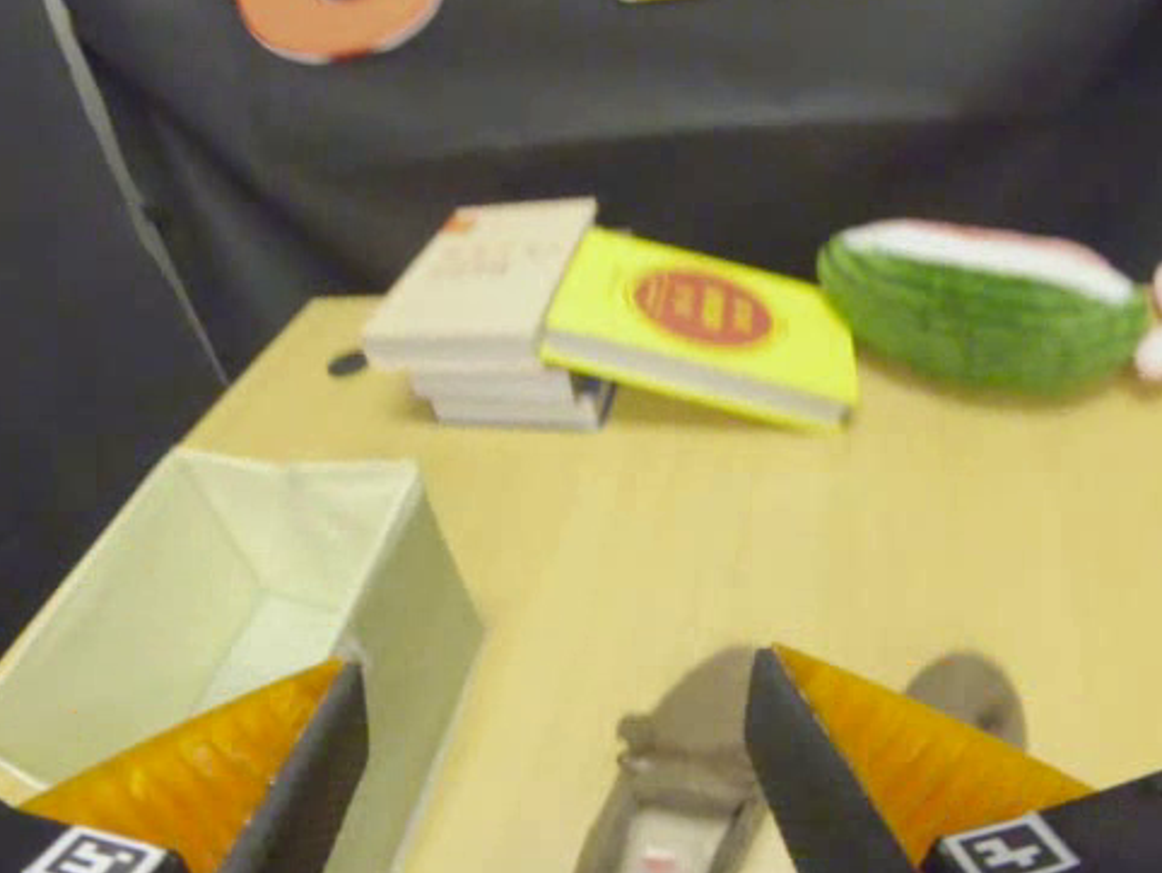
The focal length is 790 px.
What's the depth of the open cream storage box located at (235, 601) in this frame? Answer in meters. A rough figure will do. about 0.51 m
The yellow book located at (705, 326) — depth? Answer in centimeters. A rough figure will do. about 64 cm
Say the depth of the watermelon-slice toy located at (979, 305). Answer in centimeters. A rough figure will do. about 55 cm
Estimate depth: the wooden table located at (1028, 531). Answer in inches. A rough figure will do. about 18 in
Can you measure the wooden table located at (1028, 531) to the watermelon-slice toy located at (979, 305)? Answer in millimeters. about 206 mm
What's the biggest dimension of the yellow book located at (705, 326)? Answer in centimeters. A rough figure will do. about 26 cm
